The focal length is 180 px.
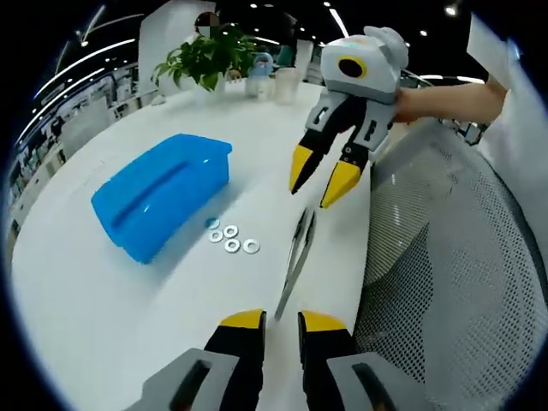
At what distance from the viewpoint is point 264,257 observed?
0.566ft

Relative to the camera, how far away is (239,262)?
166 millimetres

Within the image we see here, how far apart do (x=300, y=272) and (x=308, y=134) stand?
0.139 m

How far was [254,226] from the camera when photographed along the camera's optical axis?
196 mm

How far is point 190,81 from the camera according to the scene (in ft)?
1.560

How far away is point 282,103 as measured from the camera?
549mm

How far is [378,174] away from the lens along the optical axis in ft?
0.961

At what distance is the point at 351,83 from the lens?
12.8cm

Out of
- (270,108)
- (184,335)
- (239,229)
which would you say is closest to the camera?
(184,335)

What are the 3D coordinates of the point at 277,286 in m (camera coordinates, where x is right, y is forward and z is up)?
(-0.005, 0.154, -0.057)

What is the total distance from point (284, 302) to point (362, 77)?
21.6 cm

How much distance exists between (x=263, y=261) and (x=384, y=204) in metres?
0.205

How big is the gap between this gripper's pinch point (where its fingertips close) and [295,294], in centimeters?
3.4

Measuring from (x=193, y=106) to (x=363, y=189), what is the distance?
66.9cm

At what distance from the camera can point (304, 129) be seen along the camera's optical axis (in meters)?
0.400

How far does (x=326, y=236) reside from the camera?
196 mm

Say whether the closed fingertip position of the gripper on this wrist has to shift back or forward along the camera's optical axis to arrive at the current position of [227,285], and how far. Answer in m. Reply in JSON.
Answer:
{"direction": "forward", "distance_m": 0.033}

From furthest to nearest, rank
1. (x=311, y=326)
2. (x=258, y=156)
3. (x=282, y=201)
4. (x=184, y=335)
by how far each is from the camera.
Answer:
(x=258, y=156), (x=282, y=201), (x=184, y=335), (x=311, y=326)

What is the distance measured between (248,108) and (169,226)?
0.509m

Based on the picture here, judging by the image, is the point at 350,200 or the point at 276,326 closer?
the point at 276,326

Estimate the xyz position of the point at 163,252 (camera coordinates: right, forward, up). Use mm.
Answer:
(-126, 160, -31)

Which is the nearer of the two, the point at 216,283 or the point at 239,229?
the point at 216,283

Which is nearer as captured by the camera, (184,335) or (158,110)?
(184,335)

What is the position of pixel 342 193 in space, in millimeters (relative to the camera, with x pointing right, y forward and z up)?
(54, 158, 27)

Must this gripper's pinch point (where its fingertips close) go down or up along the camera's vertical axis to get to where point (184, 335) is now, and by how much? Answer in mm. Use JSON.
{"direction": "down", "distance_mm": 36}

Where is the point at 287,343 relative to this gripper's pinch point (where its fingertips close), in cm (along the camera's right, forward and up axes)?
(0.0, 0.4, -3.7)

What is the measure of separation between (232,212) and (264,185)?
0.211ft
